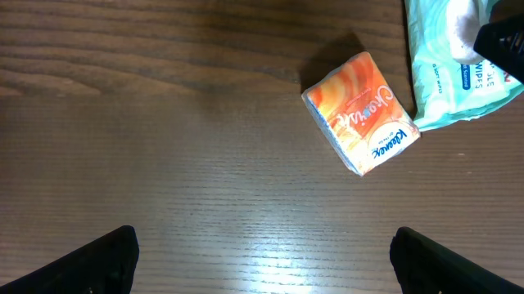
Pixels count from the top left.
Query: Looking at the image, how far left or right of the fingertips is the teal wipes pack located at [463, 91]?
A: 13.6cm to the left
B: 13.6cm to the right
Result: B
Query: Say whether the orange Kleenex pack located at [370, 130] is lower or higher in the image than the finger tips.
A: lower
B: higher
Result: B
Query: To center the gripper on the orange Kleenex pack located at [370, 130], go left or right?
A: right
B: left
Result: A
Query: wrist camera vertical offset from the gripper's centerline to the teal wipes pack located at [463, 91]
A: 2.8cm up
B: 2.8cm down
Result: A
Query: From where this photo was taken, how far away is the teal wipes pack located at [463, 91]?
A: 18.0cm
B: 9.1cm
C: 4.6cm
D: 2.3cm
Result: A
